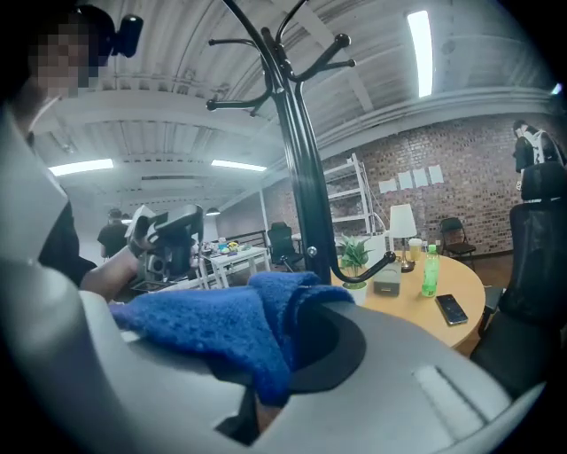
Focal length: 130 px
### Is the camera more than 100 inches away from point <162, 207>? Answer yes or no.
yes

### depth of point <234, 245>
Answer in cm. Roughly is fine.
around 250 centimetres

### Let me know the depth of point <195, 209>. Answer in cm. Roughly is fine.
around 19 centimetres

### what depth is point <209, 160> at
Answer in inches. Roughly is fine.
around 116 inches

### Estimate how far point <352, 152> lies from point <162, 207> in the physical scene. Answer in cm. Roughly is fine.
around 665 centimetres

